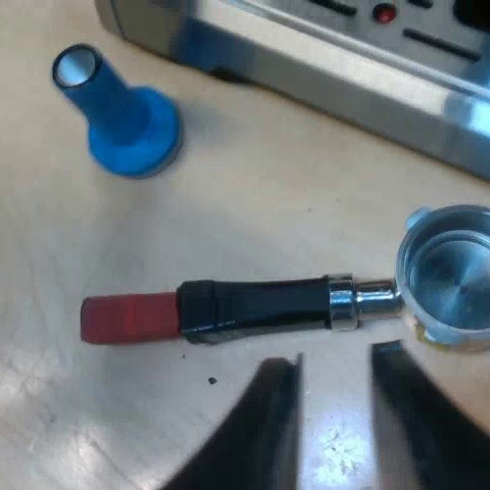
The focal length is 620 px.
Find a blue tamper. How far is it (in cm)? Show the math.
Pixel: (123, 112)
Edge pixels: (52, 78), (174, 157)
Size in pixels = √((174 − 52)² + (157 − 78)²) = 145 px
True size ≈ 7.3 cm
Depth = focal length × true size / size in pixels = 620 × 7.3 / 145 = 31.2 cm
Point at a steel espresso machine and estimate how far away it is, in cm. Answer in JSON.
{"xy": [444, 71], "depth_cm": 26.9}
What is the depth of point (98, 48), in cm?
36.9
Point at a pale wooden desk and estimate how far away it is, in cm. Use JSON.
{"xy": [291, 204], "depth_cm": 32.4}
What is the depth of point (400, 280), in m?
0.262
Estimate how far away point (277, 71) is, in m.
0.307
